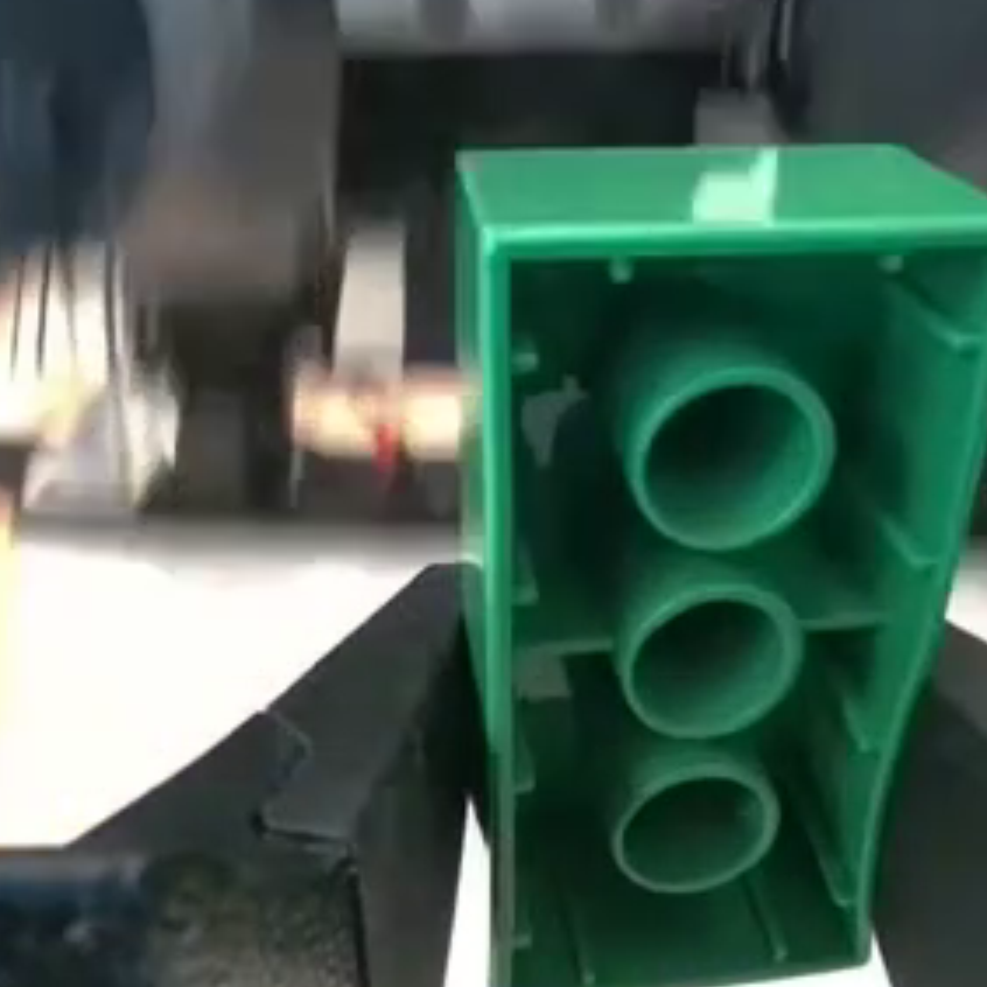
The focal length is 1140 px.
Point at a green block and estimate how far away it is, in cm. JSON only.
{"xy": [736, 306], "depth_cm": 7.3}
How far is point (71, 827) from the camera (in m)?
0.343
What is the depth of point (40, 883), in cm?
3.5
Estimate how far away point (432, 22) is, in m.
0.131
